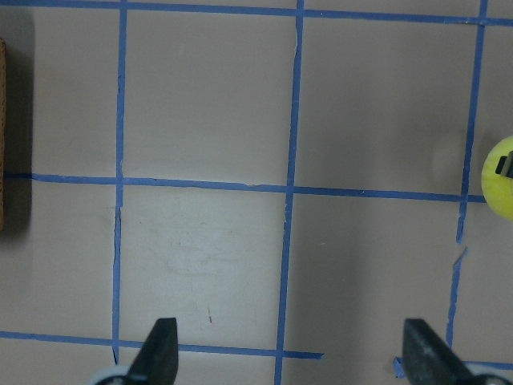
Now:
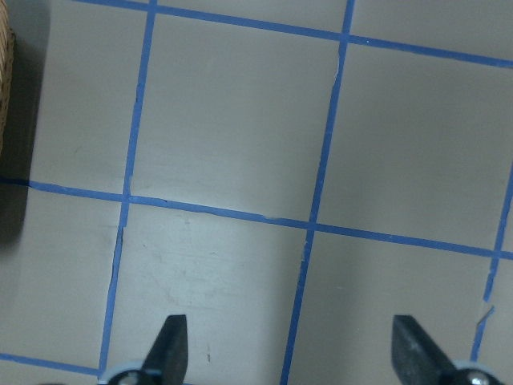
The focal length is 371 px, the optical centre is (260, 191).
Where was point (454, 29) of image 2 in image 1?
out of view
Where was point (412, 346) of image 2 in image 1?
on the gripper
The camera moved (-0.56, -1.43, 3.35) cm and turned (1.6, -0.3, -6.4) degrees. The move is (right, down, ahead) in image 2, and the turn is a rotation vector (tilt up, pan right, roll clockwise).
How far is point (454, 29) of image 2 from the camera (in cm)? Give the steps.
Same point in image 1: out of view, so can't triangulate
Estimated depth ~ 46.3 cm
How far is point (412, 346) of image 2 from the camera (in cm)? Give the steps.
Same point in image 1: it moves with the camera, so can't triangulate
Estimated depth ~ 12.8 cm
